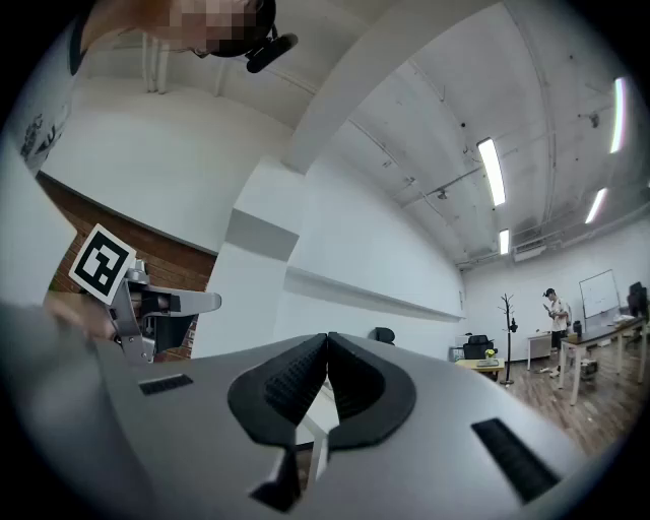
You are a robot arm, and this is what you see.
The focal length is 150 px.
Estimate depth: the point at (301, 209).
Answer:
Maybe 97.8 centimetres.
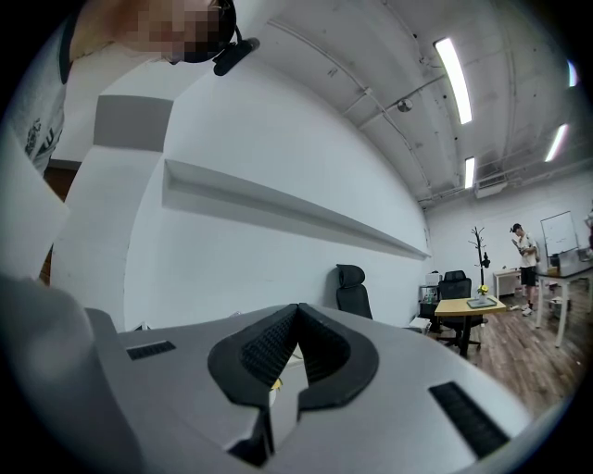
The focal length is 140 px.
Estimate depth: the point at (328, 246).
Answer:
Maybe 102.8 centimetres.
